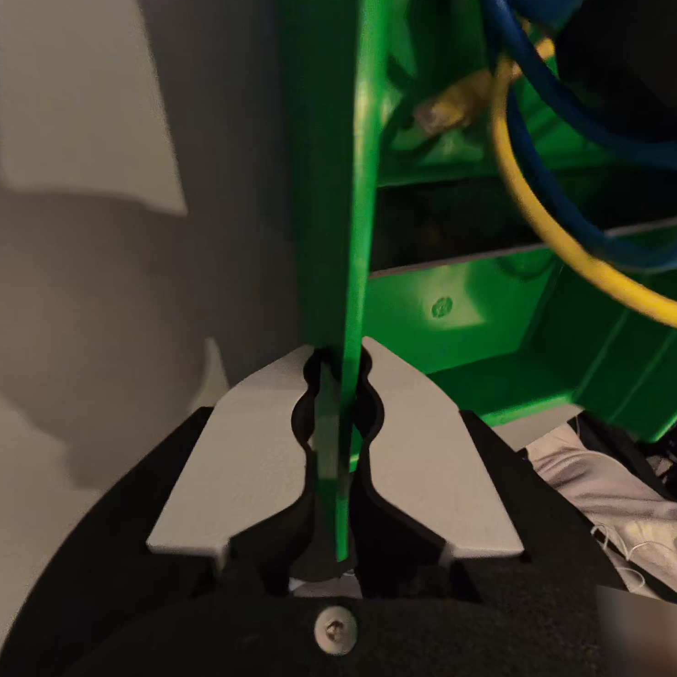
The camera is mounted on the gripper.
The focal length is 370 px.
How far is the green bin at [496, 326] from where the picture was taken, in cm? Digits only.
25.7

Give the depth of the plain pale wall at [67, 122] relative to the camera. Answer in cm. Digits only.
13.0

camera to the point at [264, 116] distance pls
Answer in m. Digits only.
0.149

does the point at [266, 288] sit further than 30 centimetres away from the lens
no

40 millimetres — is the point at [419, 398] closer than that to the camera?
no

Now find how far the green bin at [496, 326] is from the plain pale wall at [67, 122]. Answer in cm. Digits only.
24.5

